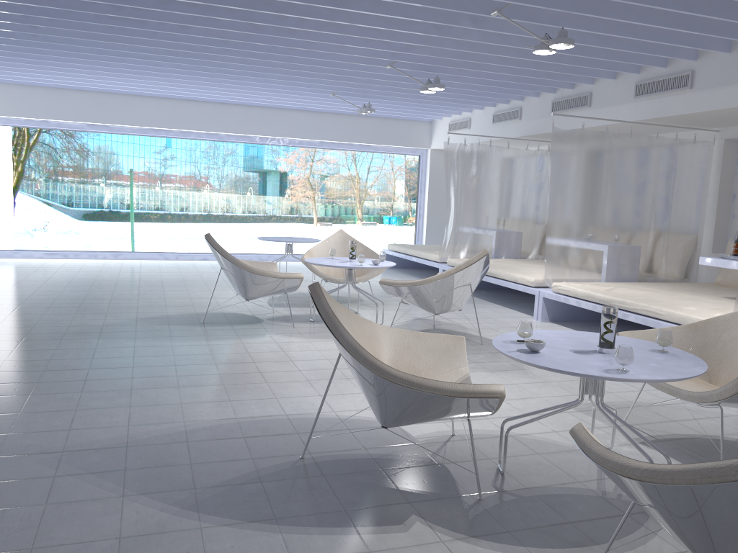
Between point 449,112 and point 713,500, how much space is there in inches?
354

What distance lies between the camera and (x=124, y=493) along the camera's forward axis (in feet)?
7.64

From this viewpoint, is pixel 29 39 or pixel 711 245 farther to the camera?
pixel 711 245

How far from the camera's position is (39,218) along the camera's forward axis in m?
10.8

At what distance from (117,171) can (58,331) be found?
693cm

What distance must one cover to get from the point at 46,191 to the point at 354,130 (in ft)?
17.3

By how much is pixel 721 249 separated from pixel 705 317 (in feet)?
9.12

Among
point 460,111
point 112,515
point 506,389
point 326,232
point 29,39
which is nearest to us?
point 112,515

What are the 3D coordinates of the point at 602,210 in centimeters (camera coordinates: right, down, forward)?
(231, -65, 632)

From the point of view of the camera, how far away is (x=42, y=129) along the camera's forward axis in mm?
10622

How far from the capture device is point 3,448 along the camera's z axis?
2.67m

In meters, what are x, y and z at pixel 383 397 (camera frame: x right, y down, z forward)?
(0.05, 0.45, 2.37)

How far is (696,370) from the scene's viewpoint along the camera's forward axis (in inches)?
93.1

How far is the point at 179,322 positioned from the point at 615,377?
3.97 meters

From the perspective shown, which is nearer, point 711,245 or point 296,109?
point 711,245

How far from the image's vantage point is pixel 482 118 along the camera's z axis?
9.31 meters

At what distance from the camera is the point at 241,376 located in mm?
3869

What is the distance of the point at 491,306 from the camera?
6967 mm

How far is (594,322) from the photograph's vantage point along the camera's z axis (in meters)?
6.25

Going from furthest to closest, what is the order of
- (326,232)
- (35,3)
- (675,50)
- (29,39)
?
(326,232), (29,39), (675,50), (35,3)

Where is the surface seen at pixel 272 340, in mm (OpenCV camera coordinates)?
(-734, 486, 4874)

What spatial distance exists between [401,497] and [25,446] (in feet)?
5.27

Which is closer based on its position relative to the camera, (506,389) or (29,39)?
(506,389)
